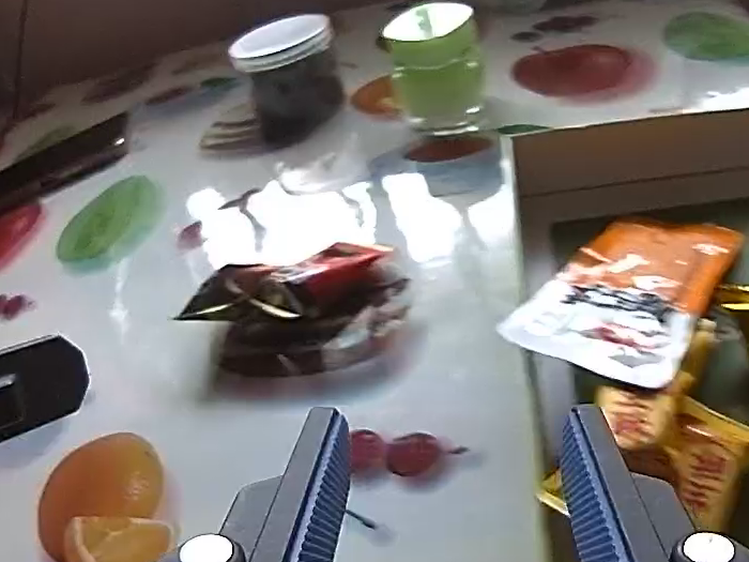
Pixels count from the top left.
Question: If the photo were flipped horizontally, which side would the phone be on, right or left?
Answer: right

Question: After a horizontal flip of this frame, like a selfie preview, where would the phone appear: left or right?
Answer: right

